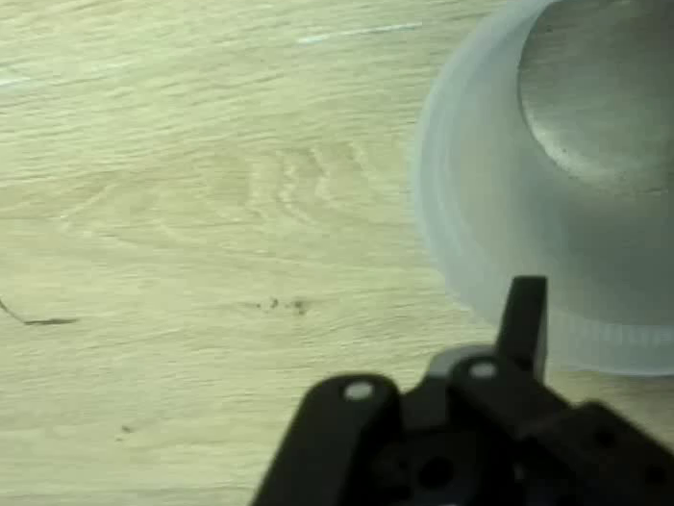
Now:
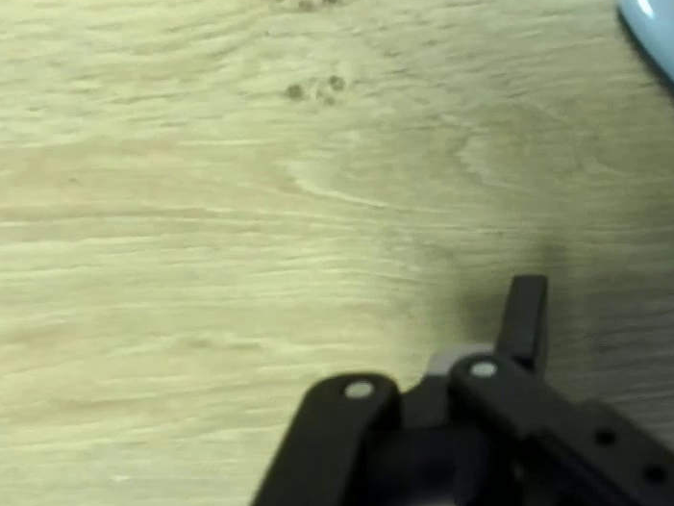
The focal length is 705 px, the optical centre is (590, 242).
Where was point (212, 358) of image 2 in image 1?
out of view
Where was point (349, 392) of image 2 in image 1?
on the gripper
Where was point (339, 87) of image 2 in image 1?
out of view
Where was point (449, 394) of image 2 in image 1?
on the gripper
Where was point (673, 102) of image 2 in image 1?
out of view
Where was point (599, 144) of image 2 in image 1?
out of view
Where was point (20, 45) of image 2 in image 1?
out of view
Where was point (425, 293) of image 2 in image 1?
out of view
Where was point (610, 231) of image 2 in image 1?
out of view
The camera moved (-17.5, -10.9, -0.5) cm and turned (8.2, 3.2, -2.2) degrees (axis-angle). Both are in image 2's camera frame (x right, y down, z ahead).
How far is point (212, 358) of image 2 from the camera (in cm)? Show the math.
In image 1: out of view, so can't triangulate
Depth by eye ≈ 23.4 cm
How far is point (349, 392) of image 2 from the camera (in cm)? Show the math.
In image 1: it moves with the camera, so can't triangulate
Depth by eye ≈ 10.6 cm
